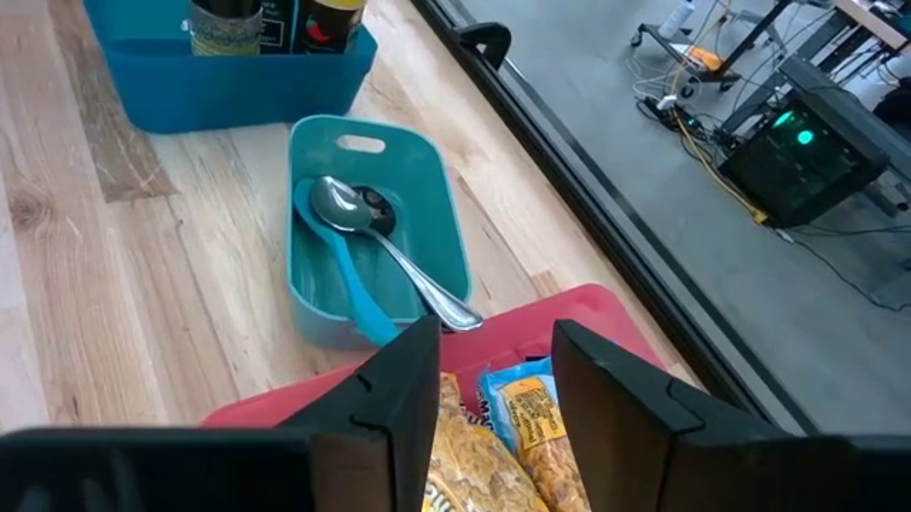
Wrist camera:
* **the spoon at (339,205) lateral offset from the gripper axis:** Left: 9.3cm
* **fingertip approach distance the spoon at (339,205):** 22.2cm
